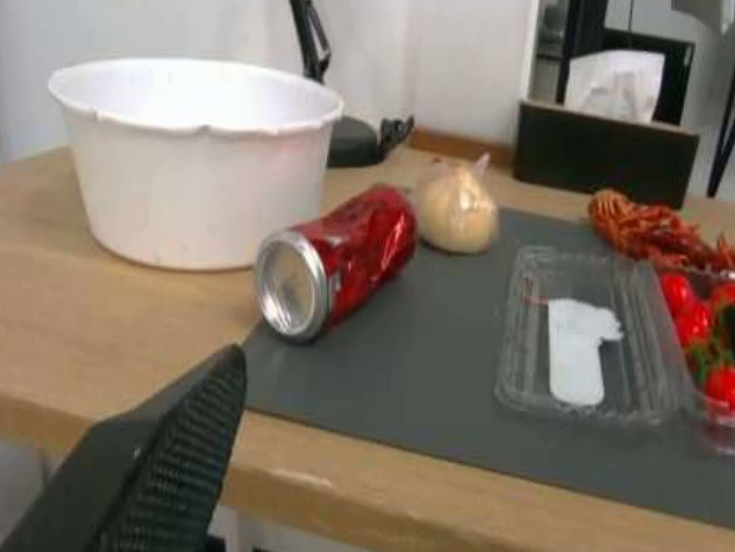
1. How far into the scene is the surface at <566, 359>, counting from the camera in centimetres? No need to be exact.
38
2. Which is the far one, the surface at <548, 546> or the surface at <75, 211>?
surface at <75, 211>
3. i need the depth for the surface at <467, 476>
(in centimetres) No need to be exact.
29
